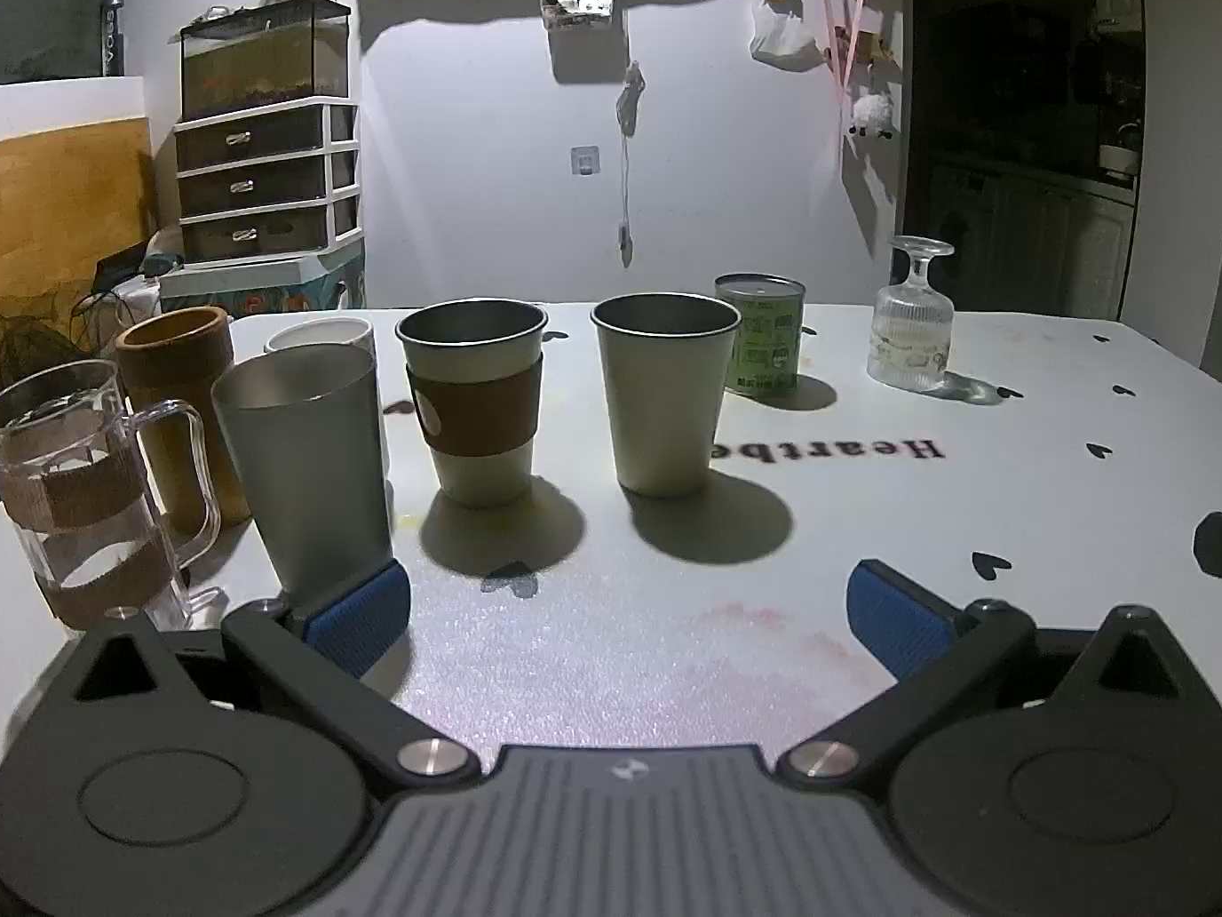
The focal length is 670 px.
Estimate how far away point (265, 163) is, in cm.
97.2
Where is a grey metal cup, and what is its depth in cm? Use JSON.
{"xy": [301, 421], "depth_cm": 23.2}
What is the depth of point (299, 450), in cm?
23.7
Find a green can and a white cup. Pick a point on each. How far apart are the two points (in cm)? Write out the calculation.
Green can: pixel (770, 301), depth ≈ 47.5 cm
White cup: pixel (666, 345), depth ≈ 32.4 cm
Difference in the image plane ≈ 9.8 cm
Depth difference = 47.5 - 32.4 = 15.1 cm
Distance = √(difference in the image plane² + depth difference²) = √(9.8² + 15.1²) = 18.0 cm
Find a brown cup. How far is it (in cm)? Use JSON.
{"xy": [178, 353], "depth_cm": 28.4}
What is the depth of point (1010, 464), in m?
0.405
